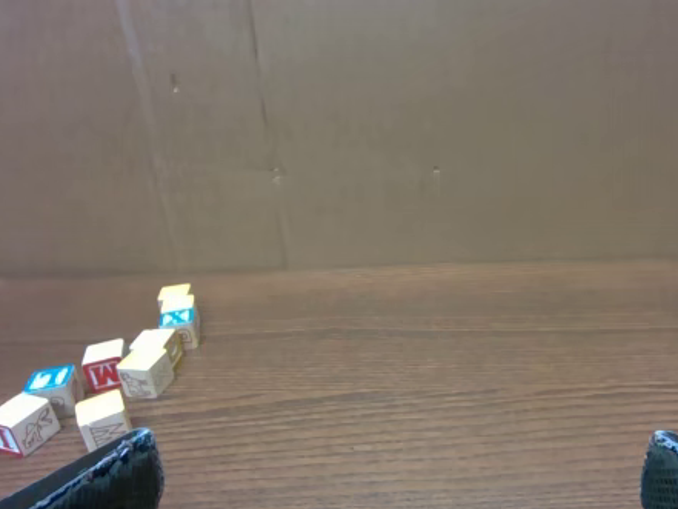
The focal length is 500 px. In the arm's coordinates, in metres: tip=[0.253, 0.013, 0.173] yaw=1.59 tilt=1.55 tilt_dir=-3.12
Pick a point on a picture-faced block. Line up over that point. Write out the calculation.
Picture-faced block: at (53, 383)
Where the gripper would land: below the picture
Offset right in the picture ≈ -0.281 m
Offset up in the picture ≈ 0.240 m
Picture right, in the arm's axes = (cos(yaw), sin(yaw)) = (cos(1.59), sin(1.59)) = (-0.019, 1.000)
Picture up, in the arm's axes = (-sin(yaw), cos(yaw)) = (-1.000, -0.019)
Move = offset right * picture right + offset up * picture up = -0.281 * (-0.019, 1.000) + 0.240 * (-1.000, -0.019) = (-0.235, -0.286) m
New position = tip + move = (0.253, 0.013) + (-0.235, -0.286) = (0.018, -0.273) m
Length of the move = sqrt((-0.235)^2 + (-0.286)^2) = 0.370 m
Lined up before moving (within 0.02 m)? 0.370 >= 0.02, so no
